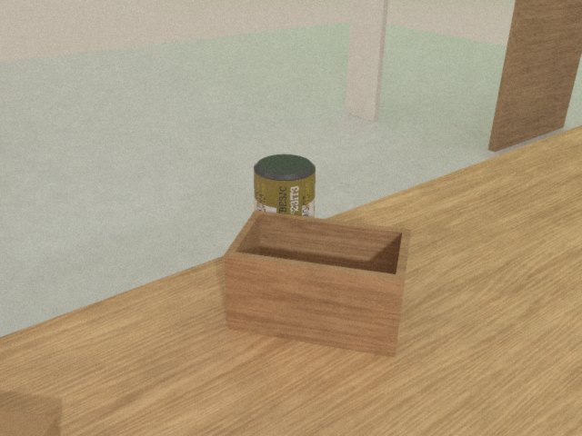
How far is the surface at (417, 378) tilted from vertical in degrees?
90°
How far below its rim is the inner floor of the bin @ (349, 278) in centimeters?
7.6 cm
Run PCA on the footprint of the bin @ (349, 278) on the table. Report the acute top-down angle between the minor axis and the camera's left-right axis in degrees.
76°
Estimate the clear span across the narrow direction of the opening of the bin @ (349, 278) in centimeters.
7.7 cm
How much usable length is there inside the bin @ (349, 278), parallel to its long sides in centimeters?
14.4 cm
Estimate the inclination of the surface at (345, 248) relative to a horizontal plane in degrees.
90°
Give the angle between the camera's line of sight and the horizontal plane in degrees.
28°
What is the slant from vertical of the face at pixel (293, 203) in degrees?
0°
